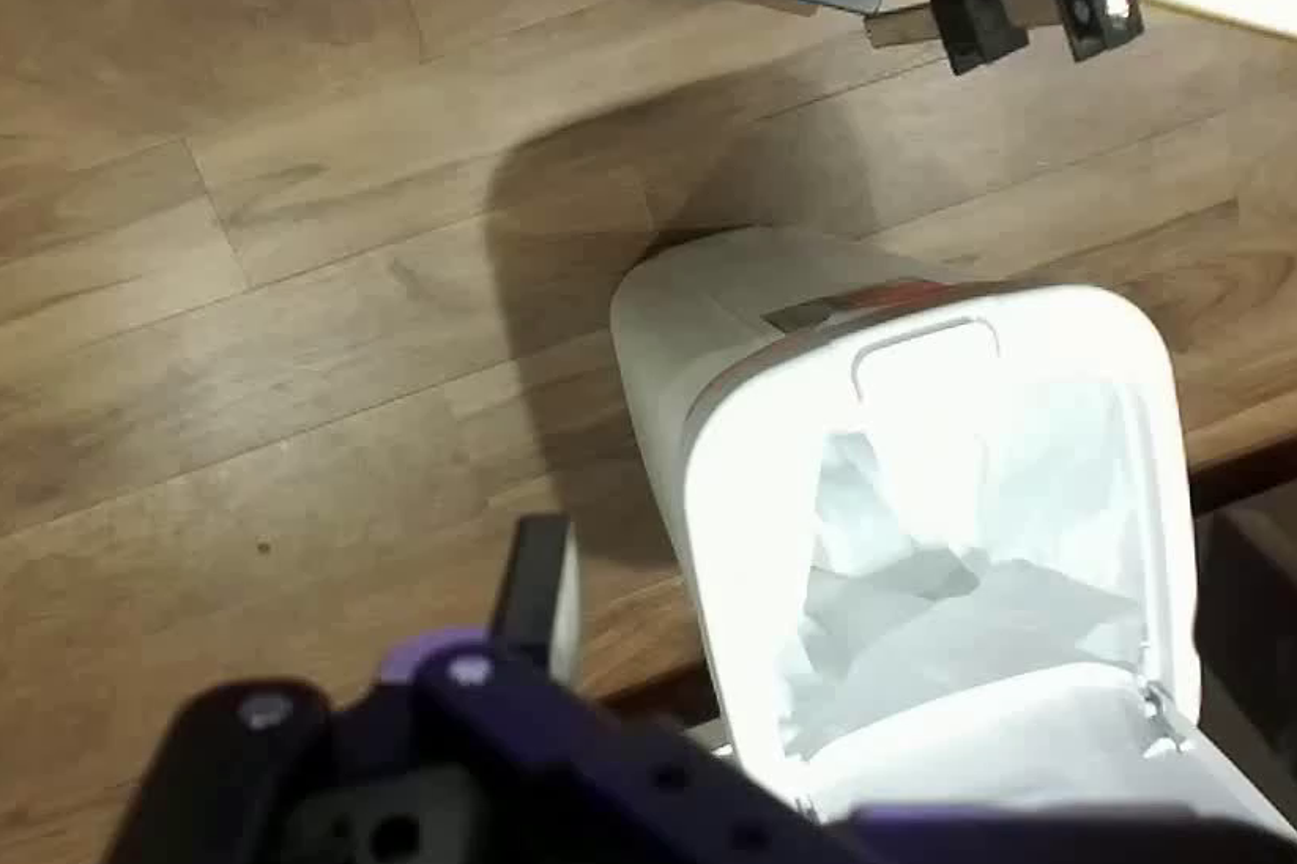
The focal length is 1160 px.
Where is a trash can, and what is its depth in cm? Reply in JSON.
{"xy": [870, 648], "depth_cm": 92.9}
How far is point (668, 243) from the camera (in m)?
1.22
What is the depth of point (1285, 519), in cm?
127.4
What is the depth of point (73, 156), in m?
1.08
